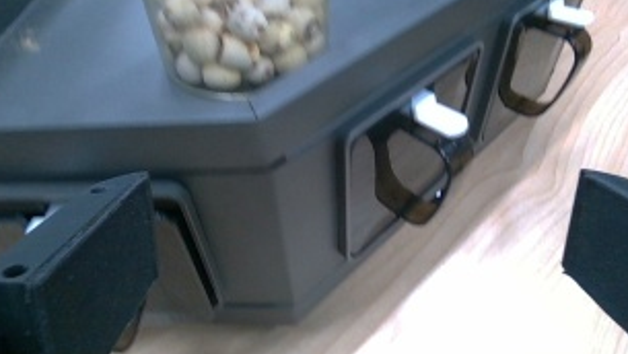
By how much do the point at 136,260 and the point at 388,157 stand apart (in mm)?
116

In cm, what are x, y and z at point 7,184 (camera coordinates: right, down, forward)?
(-9.5, 0.2, 13.7)

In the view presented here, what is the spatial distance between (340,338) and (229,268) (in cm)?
7.1

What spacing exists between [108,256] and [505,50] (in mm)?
206

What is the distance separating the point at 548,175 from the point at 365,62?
0.631 ft

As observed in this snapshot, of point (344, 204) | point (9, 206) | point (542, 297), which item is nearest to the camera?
point (9, 206)

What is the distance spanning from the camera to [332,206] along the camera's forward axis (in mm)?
173

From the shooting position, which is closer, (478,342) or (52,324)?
(52,324)

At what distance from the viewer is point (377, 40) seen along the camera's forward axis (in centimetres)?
14.8

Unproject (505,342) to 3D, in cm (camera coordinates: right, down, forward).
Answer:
(8.9, 7.7, 21.0)

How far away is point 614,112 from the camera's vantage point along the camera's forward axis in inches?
12.82

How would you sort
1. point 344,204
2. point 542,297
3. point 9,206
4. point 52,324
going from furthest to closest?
point 542,297 → point 344,204 → point 9,206 → point 52,324

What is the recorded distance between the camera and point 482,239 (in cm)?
24.9

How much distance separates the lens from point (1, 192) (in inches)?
5.30

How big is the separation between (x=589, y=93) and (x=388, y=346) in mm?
261

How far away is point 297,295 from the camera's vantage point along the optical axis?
188mm

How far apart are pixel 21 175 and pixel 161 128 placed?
0.048m

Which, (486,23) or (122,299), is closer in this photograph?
(122,299)

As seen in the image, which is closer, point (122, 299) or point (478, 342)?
point (122, 299)

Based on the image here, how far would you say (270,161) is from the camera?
0.439ft

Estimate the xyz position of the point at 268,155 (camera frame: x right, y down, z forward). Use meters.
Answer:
(-0.013, -0.006, 0.132)

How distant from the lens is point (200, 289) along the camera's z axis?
6.74 inches

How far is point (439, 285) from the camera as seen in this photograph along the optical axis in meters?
0.230
